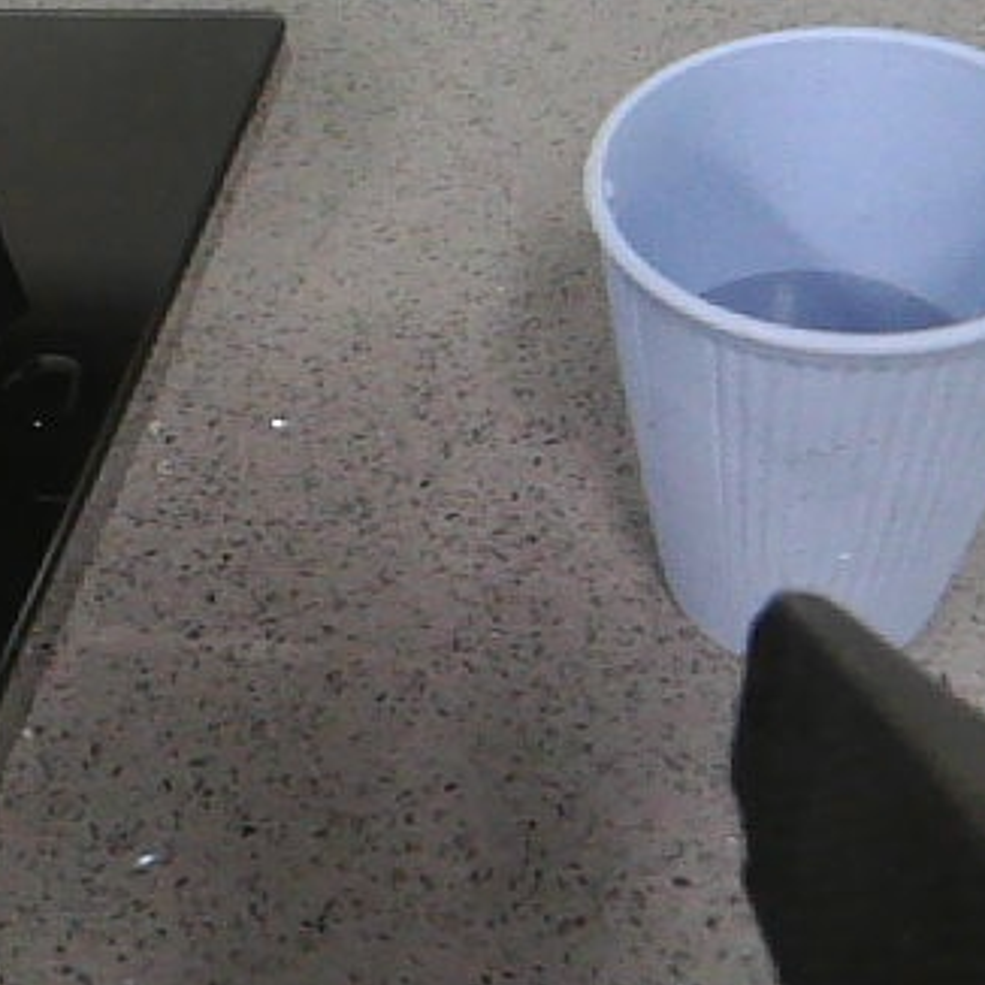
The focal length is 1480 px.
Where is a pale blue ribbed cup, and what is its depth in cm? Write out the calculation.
Position in the image: (853, 222)
Edges: (821, 29), (937, 604)
Apparent span = sqrt((937 - 821)^2 + (604 - 29)^2) = 587 px
Real span ≈ 11.1 cm
Depth = focal length * real span / apparent span = 1480 * 11.1 / 587 = 28.0 cm
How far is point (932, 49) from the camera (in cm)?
26.5
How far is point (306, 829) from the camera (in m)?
0.287
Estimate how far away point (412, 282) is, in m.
0.395
